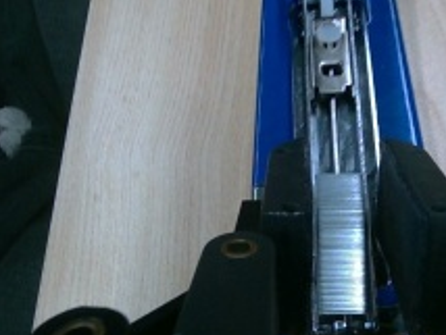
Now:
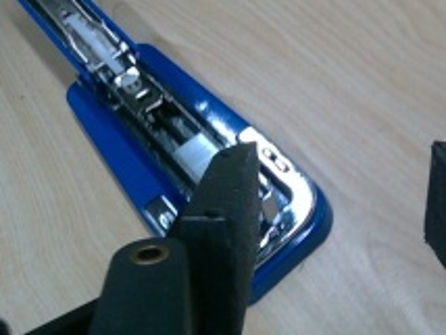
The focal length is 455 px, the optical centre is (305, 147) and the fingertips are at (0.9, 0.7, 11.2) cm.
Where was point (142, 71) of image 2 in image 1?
[351, 28]
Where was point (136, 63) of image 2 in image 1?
[351, 11]
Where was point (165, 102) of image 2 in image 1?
[347, 93]
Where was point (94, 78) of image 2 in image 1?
out of view
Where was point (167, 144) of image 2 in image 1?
[316, 144]
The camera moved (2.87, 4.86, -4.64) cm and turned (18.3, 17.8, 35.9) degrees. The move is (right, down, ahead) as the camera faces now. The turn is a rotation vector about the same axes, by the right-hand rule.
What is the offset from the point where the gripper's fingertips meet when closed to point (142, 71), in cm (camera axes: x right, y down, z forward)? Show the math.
Same point in image 1: (351, 28)
Lens distortion: small
Without the rotation = (351, 28) rotated by (-18.3, -17.8, -35.9) degrees = (182, 206)
Disparity in y = 206 − 71 = 135 px
Pixels from centre = 206 − 147 = 59 px
Depth = (focal length × move down − pixels from centre × move ahead) ÷ disparity = (455 × 4.86 − 59 × (-4.64)) ÷ 135 = (2211.3 − (-273.76)) ÷ 135 = 2485.06 ÷ 135 = 18.4 cm
Right of the camera = (x − centre x) × depth ÷ focal length = (142 − 305) × 18.4 ÷ 455 = -6.6 cm
Down from the camera = (y − centre y) × depth ÷ focal length = (71 − 147) × 18.4 ÷ 455 = -3.1 cm
Offset = (right, down, depth) − fingertips = (-6.6, -3.1, 18.4) − (0.9, 0.7, 11.2) = (-7.5, -3.8, 7.2) cm
Between the fingers? no
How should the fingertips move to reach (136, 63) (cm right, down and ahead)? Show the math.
Same point in image 1: (351, 11)
Lens distortion: small
Without the rotation = (351, 11) rotated by (-18.3, -17.8, -35.9) degrees = (173, 193)
Disparity in y = 193 − 63 = 130 px
Pixels from centre = 193 − 147 = 46 px
Depth = (focal length × move down − pixels from centre × move ahead) ÷ disparity = (455 × 4.86 − 46 × (-4.64)) ÷ 130 = (2211.3 − (-213.44)) ÷ 130 = 2424.74 ÷ 130 = 18.7 cm
Right of the camera = (x − centre x) × depth ÷ focal length = (136 − 305) × 18.7 ÷ 455 = -6.9 cm
Down from the camera = (y − centre y) × depth ÷ focal length = (63 − 147) × 18.7 ÷ 455 = -3.5 cm
Offset = (right, down, depth) − fingertips = (-6.9, -3.5, 18.7) − (0.9, 0.7, 11.2) = (-7.8, -4.2, 7.5) cm
Between the fingers? no
